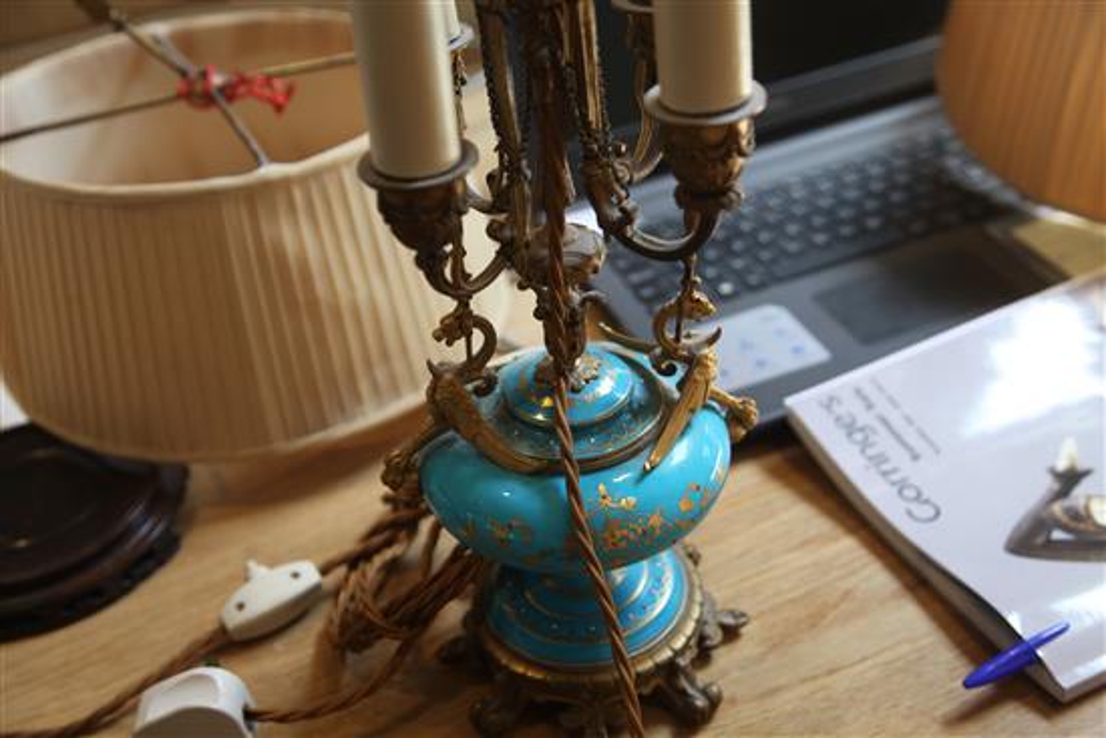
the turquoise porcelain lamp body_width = 15.5 cm
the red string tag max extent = 6.7 cm
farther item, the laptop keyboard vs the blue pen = the laptop keyboard
